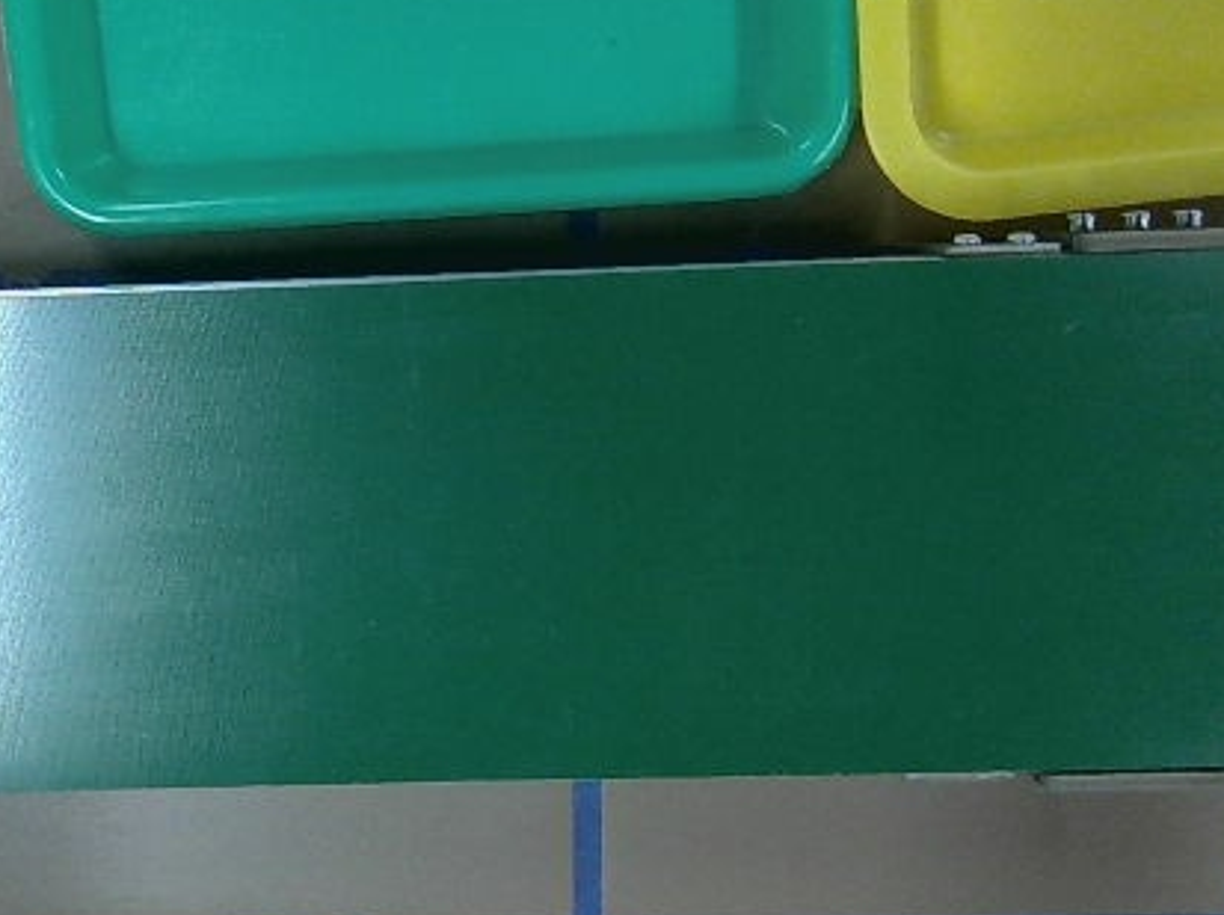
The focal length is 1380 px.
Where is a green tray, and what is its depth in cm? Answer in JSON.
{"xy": [321, 19], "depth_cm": 42.7}
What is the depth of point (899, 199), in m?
0.435
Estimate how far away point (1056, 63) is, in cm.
42.3
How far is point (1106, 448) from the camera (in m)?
0.383
